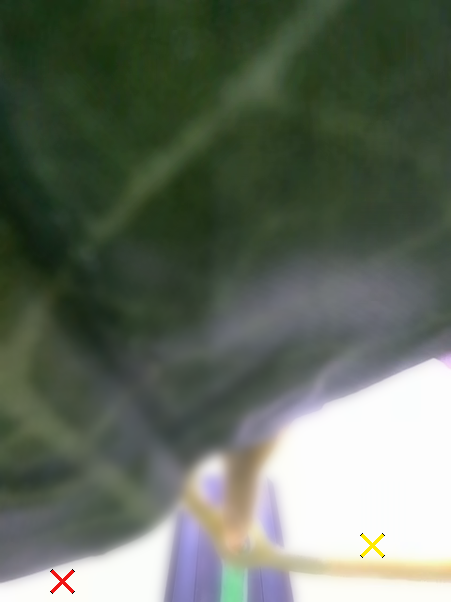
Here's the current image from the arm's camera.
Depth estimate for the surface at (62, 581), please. Maybe 408 mm.
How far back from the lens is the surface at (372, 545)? That's 394 mm.
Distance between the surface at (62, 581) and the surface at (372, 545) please That's roughly 344 mm.
